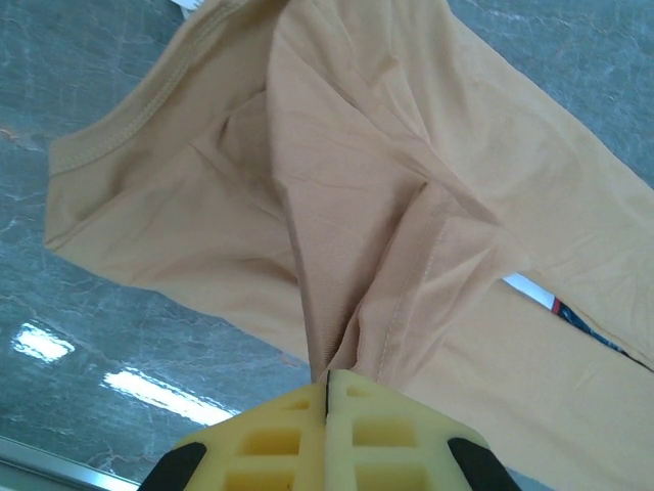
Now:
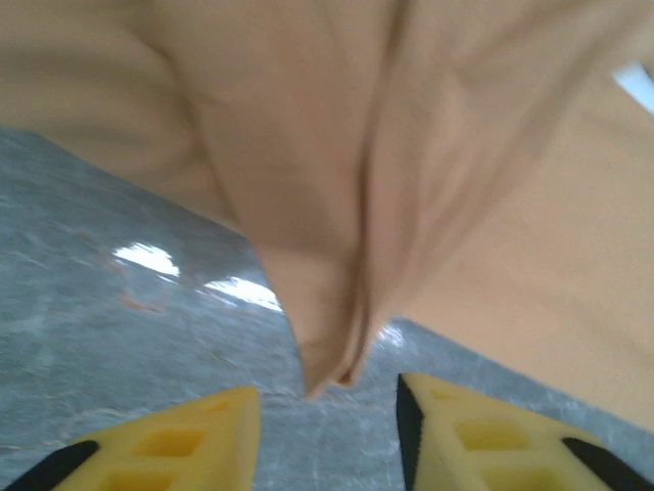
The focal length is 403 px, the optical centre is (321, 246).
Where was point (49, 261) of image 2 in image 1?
[248, 330]
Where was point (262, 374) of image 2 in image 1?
hidden
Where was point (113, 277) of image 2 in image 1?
[278, 343]
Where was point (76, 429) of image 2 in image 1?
hidden
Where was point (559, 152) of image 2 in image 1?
[509, 293]
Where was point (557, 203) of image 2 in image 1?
[510, 321]
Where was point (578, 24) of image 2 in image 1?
[512, 232]
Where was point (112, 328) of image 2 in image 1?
[270, 375]
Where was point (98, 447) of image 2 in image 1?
on the gripper
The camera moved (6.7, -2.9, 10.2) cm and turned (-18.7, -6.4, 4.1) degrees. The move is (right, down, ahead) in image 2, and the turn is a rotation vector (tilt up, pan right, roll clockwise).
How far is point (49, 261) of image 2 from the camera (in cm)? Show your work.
Match in image 1: (248, 330)
Lens distortion: small
With the camera's turn undone = (248, 330) rotated by (18.7, 6.4, -4.1) degrees = (296, 200)
Shift in x = 296 - 49 = 247 px
Pixels from centre = 296 - 321 = -25 px
Depth = (focal length · move right - pixels from centre · move ahead) / shift = (403 · 6.7 - (-25) · 10.2) / 247 = (2700.1 - (-255)) / 247 = 2955.1 / 247 = 12.0 cm
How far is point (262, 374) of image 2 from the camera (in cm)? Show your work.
Match in image 1: hidden, so can't triangulate
Depth ≈ 14.6 cm
